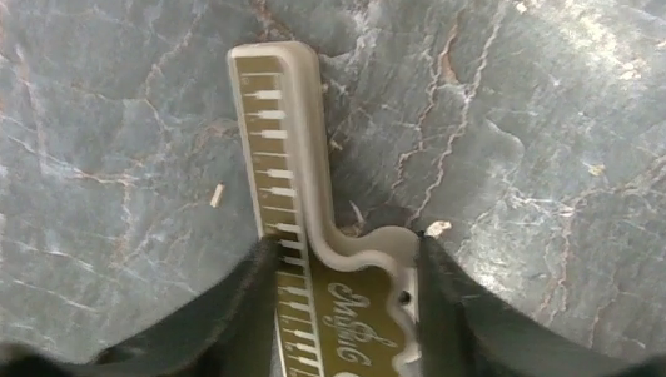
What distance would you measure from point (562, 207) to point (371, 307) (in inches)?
2.35

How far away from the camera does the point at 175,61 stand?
0.470ft

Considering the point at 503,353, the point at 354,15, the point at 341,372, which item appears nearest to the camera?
the point at 503,353

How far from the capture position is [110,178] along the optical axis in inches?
6.19

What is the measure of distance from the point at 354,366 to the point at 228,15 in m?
0.10

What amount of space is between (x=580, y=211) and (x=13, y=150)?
0.16 meters

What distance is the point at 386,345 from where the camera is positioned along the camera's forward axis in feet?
0.49

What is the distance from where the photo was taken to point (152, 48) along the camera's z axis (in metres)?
0.14

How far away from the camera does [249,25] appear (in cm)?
13.8

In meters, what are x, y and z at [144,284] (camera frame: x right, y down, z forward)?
(-0.058, 0.030, 0.169)

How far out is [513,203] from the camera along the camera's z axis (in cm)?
14.8

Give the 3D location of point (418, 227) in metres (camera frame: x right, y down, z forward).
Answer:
(0.024, 0.011, 0.153)

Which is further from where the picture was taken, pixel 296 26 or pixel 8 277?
pixel 8 277

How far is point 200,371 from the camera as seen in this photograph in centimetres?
6.6

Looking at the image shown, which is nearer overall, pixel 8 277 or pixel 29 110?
pixel 29 110

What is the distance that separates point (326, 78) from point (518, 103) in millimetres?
50

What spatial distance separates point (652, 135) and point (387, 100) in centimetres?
7.0

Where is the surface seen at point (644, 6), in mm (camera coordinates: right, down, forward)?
(76, -44, 127)

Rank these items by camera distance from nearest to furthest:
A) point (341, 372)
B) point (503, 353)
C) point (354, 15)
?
1. point (503, 353)
2. point (354, 15)
3. point (341, 372)

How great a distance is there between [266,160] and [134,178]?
0.04 metres

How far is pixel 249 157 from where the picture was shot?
5.79 inches

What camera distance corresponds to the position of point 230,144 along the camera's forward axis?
0.15 metres

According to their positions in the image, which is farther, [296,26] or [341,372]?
[341,372]
